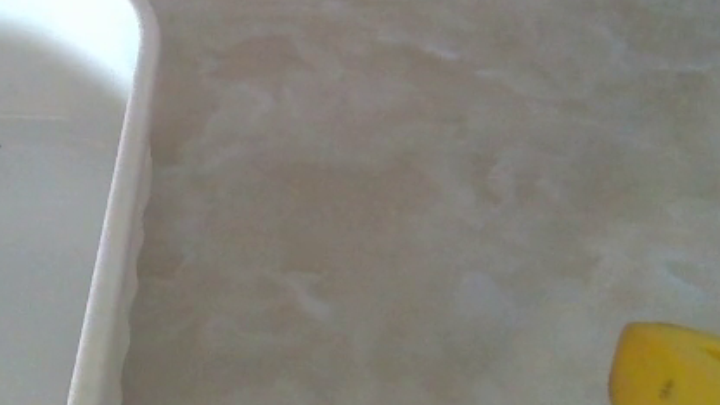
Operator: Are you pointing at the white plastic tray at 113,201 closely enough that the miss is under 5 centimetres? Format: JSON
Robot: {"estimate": true}
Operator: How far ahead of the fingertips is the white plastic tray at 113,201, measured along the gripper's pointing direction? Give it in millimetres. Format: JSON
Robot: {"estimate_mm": 47}
